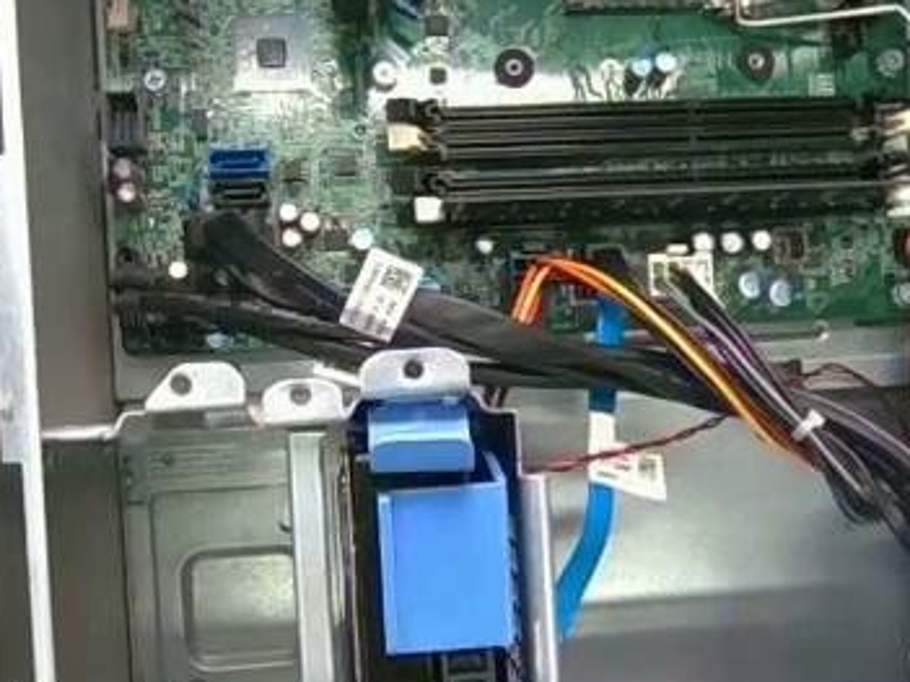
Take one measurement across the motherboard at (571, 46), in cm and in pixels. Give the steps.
Real size ≈ 24.2 cm
Endpoints: (102, 46), (906, 46)
Size in the image = 906 - 102 = 804 px
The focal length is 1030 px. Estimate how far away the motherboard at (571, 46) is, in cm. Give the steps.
Depth = focal length · real size / size in the image = 1030 · 24.2 / 804 = 31.0 cm
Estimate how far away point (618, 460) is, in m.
0.264
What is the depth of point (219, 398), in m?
0.157
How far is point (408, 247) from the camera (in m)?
0.301
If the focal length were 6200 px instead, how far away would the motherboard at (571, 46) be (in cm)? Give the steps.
Depth = focal length · real size / size in the image = 6200 · 24.2 / 804 = 186.6 cm
